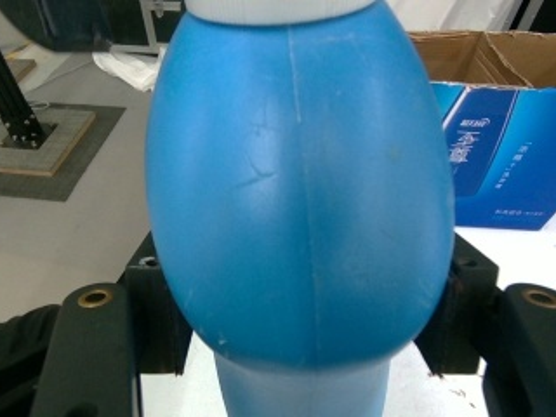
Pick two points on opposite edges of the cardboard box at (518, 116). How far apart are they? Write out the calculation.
Actual size ≈ 18.8 cm
Opposite edges: (518, 33), (518, 228)
Size in the image = 228 - 33 = 195 px
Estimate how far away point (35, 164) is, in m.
1.424
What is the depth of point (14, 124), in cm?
145.5
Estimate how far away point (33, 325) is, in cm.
43.8
